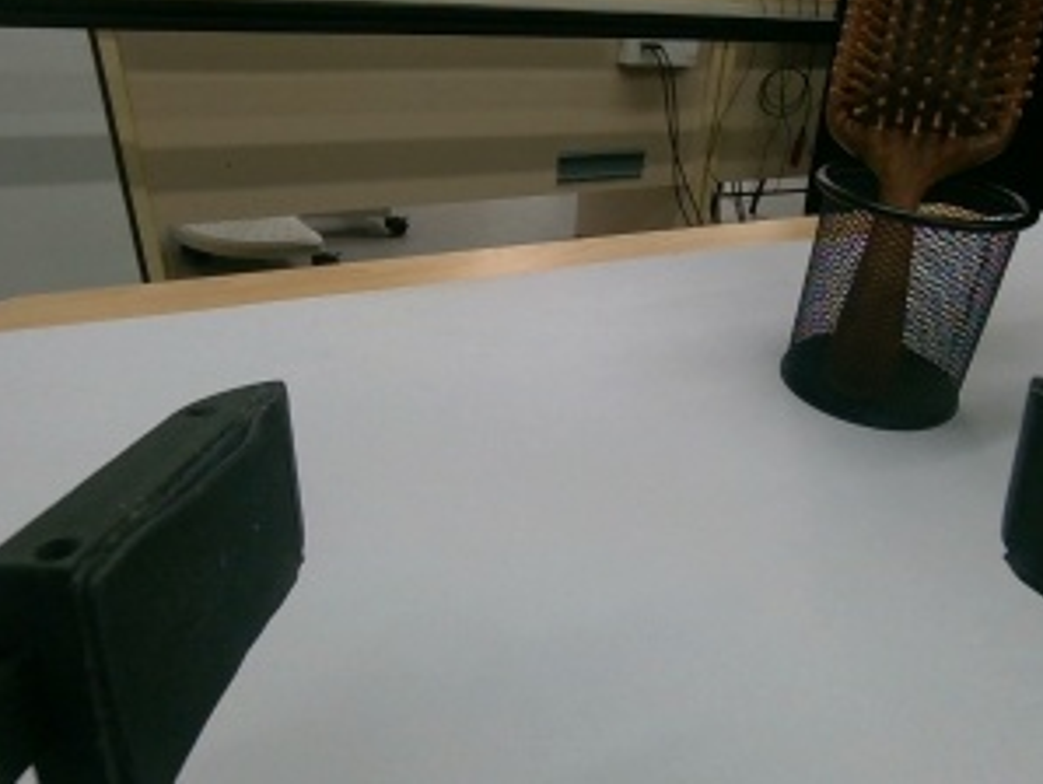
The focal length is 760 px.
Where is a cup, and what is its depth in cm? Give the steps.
Position in the image: (904, 274)
Edges: (807, 282), (986, 315)
Size in the image = √((986 - 807)² + (315 - 282)²) = 182 px
Actual size ≈ 7.4 cm
Distance from the camera = focal length · actual size / size in the image = 760 · 7.4 / 182 = 30.9 cm
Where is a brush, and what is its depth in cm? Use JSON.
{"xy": [939, 33], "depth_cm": 32.0}
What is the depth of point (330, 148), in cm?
138.9
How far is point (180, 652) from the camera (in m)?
0.066
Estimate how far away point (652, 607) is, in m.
0.235
